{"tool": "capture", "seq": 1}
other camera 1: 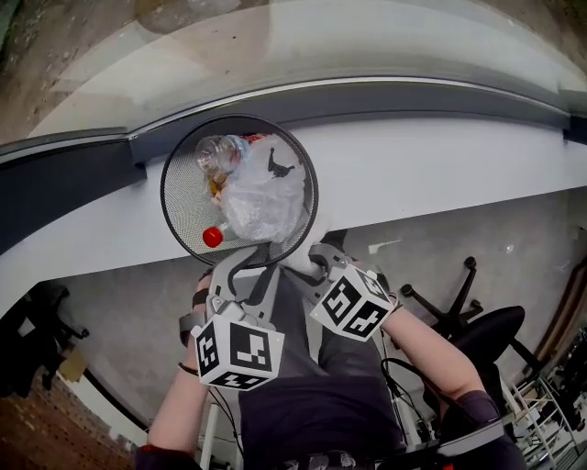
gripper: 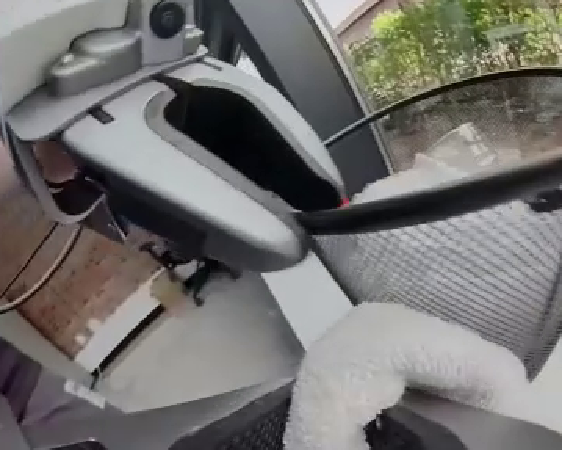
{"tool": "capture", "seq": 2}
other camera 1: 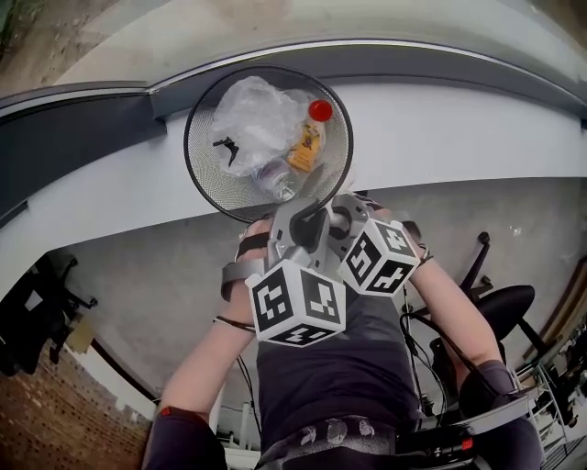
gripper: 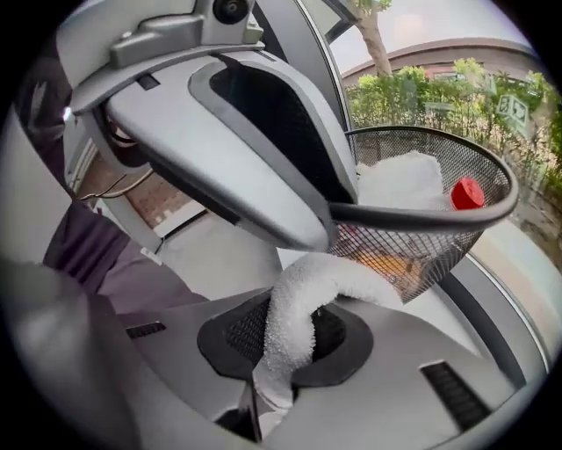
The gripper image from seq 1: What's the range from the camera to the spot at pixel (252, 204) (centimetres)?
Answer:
9.2
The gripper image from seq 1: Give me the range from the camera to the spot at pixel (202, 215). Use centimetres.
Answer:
9.3
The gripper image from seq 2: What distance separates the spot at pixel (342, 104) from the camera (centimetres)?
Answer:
28.2
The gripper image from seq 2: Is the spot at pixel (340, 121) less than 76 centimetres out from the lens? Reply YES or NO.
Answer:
YES.
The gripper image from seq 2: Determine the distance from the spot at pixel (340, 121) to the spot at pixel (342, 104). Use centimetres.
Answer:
5.3
